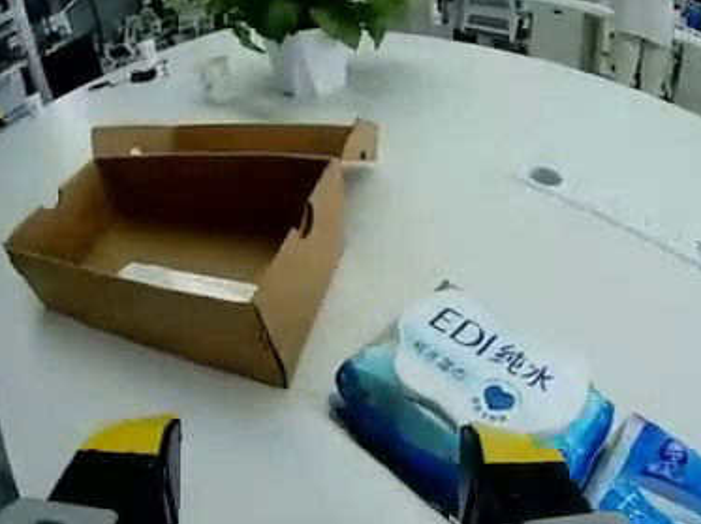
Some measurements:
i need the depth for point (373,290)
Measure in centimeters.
Roughly 32.1 cm.
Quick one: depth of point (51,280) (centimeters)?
It's 27.3 cm away.
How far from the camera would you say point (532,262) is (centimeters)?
Estimated at 33.0 cm.
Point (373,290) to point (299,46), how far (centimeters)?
It comes to 48.9 cm.
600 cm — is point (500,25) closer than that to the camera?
Yes
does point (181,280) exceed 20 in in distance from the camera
No
